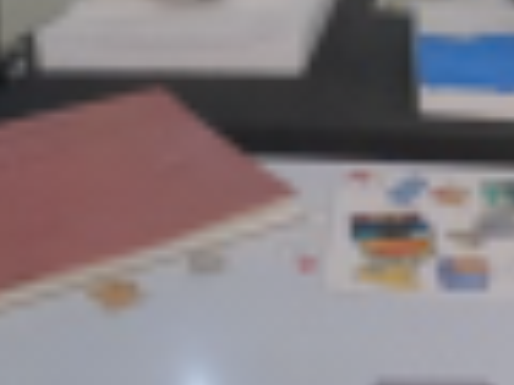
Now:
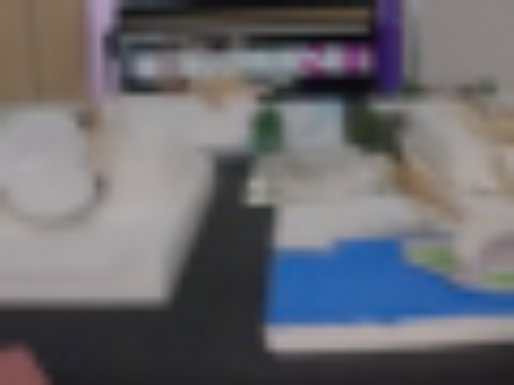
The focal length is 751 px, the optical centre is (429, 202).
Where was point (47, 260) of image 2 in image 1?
[179, 30]
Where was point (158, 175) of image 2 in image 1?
out of view
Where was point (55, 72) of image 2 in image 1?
out of view
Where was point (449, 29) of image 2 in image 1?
out of view
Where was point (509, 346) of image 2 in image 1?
out of view
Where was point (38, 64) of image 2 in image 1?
out of view
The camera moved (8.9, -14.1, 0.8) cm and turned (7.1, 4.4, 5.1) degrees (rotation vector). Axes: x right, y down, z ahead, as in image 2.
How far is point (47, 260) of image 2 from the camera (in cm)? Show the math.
In image 1: (179, 30)
Lens distortion: too large to triangulate
Depth by eye ≈ 81.6 cm
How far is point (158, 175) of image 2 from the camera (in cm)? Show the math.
In image 1: out of view, so can't triangulate
Depth by eye ≈ 101.1 cm
